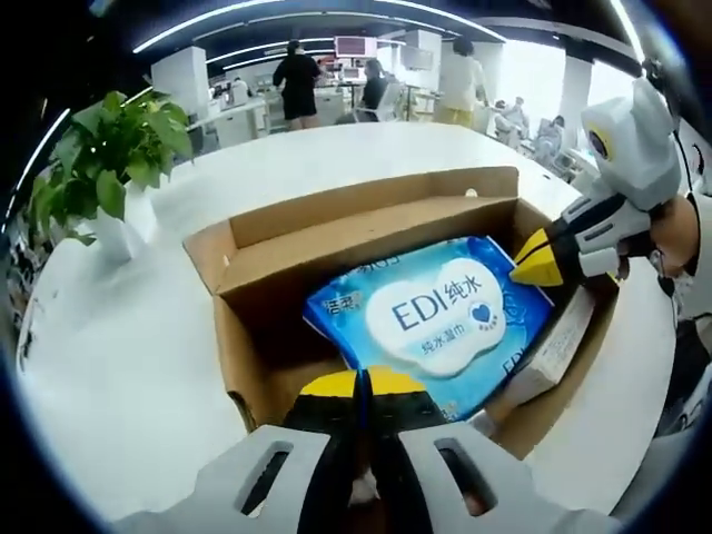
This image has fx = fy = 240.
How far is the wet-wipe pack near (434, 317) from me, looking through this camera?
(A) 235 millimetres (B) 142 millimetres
B
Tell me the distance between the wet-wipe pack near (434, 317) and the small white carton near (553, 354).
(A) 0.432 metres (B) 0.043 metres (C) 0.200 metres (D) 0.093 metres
D
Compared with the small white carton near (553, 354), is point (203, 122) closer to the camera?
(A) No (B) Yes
A
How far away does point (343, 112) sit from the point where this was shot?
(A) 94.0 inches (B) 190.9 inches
A
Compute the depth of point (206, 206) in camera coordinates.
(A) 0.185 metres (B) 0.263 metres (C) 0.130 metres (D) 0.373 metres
D
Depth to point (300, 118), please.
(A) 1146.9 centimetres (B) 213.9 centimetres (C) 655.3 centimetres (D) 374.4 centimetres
B
